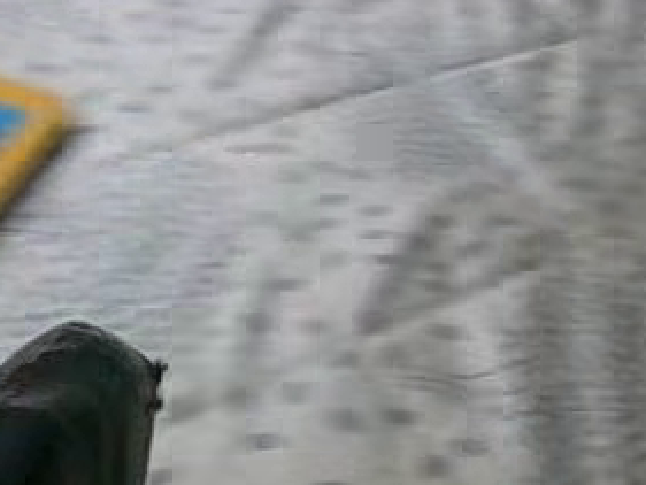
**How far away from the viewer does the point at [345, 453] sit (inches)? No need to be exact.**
~9 inches

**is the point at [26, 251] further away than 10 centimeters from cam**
yep

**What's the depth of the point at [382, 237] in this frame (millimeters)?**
~294 millimeters

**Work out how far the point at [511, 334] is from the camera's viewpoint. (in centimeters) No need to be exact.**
~27 centimeters

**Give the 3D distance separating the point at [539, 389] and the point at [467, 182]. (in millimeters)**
~88 millimeters

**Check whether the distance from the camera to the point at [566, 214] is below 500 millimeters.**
yep

